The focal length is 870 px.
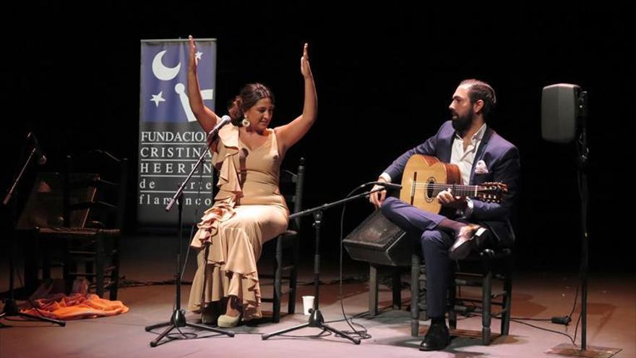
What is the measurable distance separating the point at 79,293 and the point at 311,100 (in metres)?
1.97

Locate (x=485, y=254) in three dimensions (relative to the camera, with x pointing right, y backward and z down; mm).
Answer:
(886, -4629, 402)

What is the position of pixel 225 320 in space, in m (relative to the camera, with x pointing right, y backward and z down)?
(-0.55, -5.14, 0.83)

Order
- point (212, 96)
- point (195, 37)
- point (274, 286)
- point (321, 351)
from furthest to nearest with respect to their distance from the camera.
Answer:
point (195, 37) → point (212, 96) → point (274, 286) → point (321, 351)

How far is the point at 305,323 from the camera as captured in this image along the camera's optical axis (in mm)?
5141

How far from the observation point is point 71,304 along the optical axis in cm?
558

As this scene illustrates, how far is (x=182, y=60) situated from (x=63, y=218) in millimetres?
2833

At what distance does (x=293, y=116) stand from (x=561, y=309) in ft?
27.8

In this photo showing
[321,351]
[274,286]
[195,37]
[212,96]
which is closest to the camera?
[321,351]

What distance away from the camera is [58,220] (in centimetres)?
614

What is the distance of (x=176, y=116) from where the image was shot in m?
8.55

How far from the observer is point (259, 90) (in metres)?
5.43

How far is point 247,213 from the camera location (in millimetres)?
5250

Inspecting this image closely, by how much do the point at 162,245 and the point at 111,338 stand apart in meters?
4.92

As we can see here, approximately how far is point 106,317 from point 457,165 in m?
2.38

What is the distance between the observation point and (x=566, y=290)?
6793 mm

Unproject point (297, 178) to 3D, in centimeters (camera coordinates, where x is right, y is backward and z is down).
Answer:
(-13, -568, 0)

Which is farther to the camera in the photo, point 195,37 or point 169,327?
point 195,37

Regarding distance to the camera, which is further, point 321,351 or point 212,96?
point 212,96

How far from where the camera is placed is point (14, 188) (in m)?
5.01

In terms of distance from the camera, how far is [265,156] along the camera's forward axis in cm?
546

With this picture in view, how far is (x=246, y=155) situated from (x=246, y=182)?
0.56 feet
